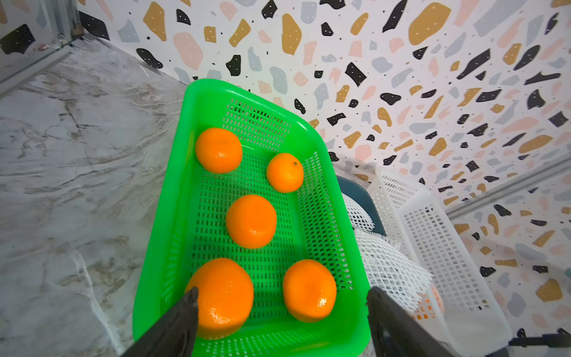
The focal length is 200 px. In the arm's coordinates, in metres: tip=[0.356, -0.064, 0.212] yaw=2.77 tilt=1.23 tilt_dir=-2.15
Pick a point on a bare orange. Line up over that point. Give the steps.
Bare orange: at (223, 281)
Going straight down, the gripper lands at: (208, 331)
Offset right in the picture: about 0.006 m
Offset up in the picture: about 0.041 m
Picture right, in the arm's axes = (cos(yaw), sin(yaw)) = (cos(2.77), sin(2.77)) = (-0.932, 0.363)
Picture up, in the arm's axes = (-sin(yaw), cos(yaw)) = (-0.363, -0.932)
Move = offset right * picture right + offset up * picture up = 0.006 * (-0.932, 0.363) + 0.041 * (-0.363, -0.932) = (-0.020, -0.036) m
New position = tip + move = (0.356, -0.064) + (-0.020, -0.036) = (0.336, -0.100) m
Length of the move = sqrt((-0.020)^2 + (-0.036)^2) = 0.041 m
Lined up already (within 0.02 m)? 0.041 >= 0.02, so no
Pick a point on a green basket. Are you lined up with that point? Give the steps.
Green basket: at (191, 238)
Going straight down, the gripper lands at: (208, 331)
Offset right in the picture: about -0.032 m
Offset up in the picture: about 0.101 m
Picture right, in the arm's axes = (cos(yaw), sin(yaw)) = (cos(2.77), sin(2.77)) = (-0.932, 0.363)
Picture up, in the arm's axes = (-sin(yaw), cos(yaw)) = (-0.363, -0.932)
Move = offset right * picture right + offset up * picture up = -0.032 * (-0.932, 0.363) + 0.101 * (-0.363, -0.932) = (-0.007, -0.106) m
New position = tip + move = (0.356, -0.064) + (-0.007, -0.106) = (0.349, -0.170) m
Length of the move = sqrt((-0.007)^2 + (-0.106)^2) = 0.106 m
Lined up (within 0.02 m)? 0.106 >= 0.02, so no
